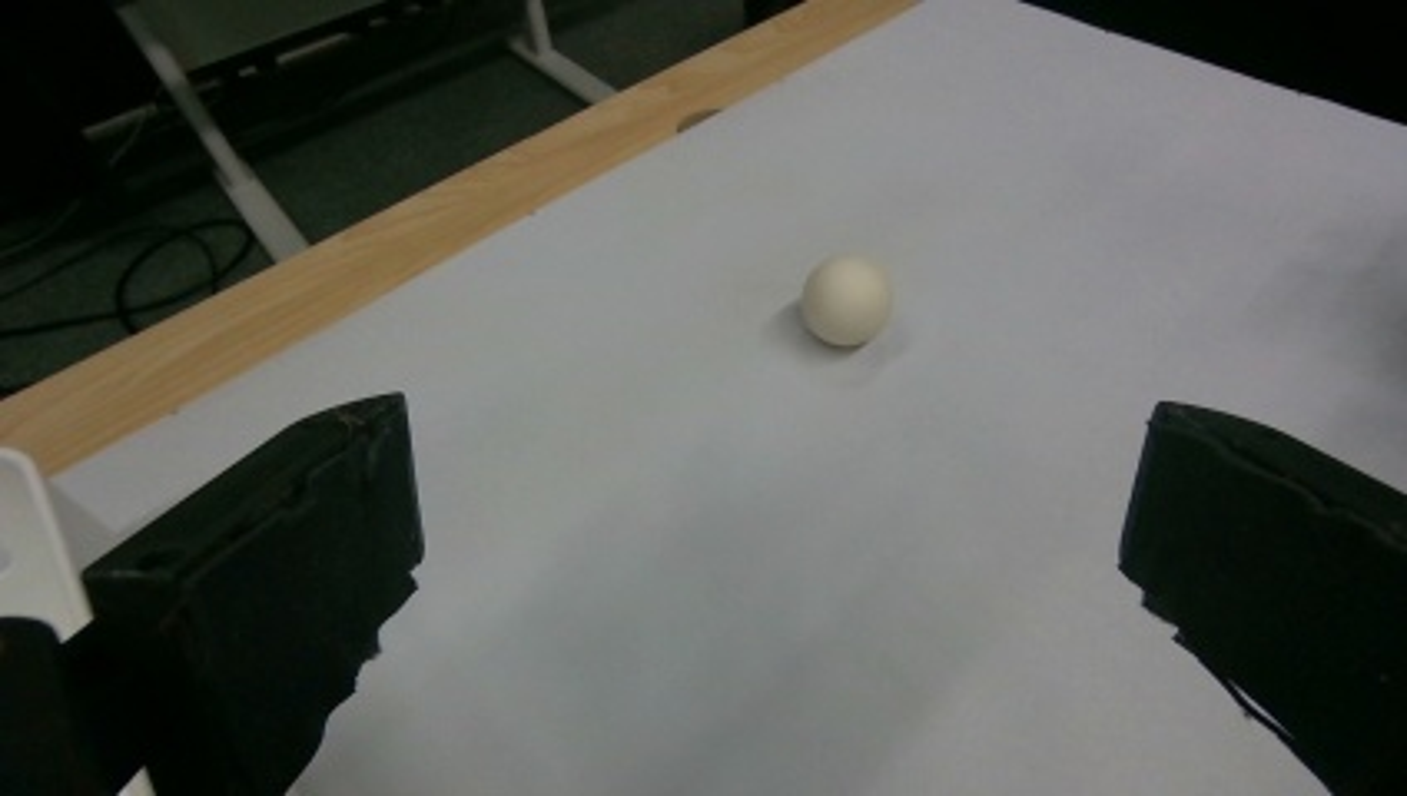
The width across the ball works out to 39 mm.
